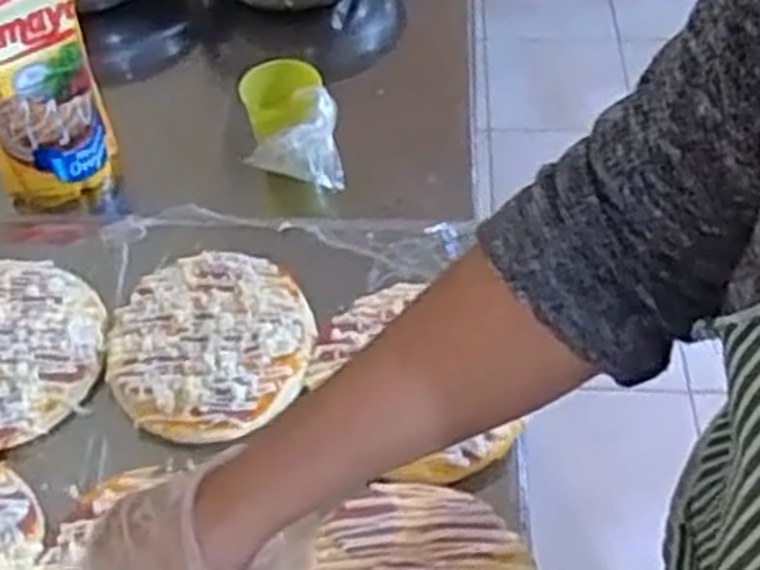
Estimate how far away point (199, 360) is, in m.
0.693
